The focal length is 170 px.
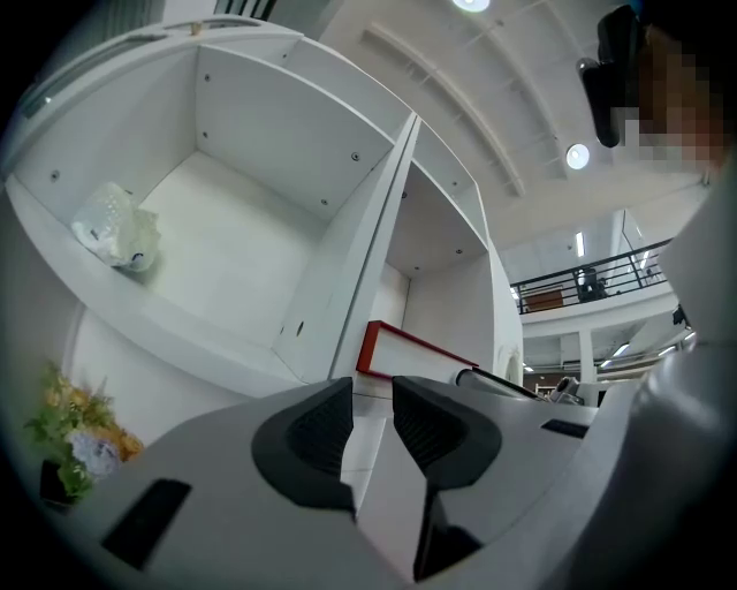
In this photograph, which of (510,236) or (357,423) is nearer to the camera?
(357,423)

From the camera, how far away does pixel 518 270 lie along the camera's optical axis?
4296 millimetres

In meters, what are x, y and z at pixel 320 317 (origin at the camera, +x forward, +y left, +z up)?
(0.109, 0.032, -0.016)

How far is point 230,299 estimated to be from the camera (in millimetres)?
252

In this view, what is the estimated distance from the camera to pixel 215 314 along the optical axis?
0.234 m

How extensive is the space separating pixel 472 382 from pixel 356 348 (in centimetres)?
11.9

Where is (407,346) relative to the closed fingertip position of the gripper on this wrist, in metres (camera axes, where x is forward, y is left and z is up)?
(0.022, -0.021, 0.011)

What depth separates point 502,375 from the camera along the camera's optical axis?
29.90 inches

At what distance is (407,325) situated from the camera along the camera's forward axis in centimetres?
44.4

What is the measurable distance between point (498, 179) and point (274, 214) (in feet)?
16.863

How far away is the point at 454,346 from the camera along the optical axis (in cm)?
31.2

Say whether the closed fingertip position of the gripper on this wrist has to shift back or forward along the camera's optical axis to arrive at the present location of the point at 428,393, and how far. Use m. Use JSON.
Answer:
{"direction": "back", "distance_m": 0.035}

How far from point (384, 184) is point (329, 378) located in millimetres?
185

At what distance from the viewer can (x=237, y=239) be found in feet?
0.894

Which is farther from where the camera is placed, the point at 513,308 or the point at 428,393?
the point at 513,308

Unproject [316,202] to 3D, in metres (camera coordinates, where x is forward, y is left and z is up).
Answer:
(0.338, 0.115, 0.194)

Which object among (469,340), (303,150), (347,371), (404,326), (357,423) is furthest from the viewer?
(404,326)

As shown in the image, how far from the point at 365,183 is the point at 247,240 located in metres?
0.242

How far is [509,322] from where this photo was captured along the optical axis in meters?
1.241

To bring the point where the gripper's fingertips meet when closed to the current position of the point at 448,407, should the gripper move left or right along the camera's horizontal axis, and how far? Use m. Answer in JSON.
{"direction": "right", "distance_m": 0.025}

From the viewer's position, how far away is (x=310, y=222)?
1.202ft

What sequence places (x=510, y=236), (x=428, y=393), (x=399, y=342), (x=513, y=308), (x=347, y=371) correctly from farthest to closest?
(x=510, y=236), (x=513, y=308), (x=399, y=342), (x=347, y=371), (x=428, y=393)

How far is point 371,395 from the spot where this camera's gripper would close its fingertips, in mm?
19

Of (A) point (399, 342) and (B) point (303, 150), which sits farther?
(B) point (303, 150)

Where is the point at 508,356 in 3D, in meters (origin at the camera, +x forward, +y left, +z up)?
(0.837, -0.819, -0.379)

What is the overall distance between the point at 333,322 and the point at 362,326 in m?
0.021

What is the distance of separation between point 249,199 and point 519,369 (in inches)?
71.10
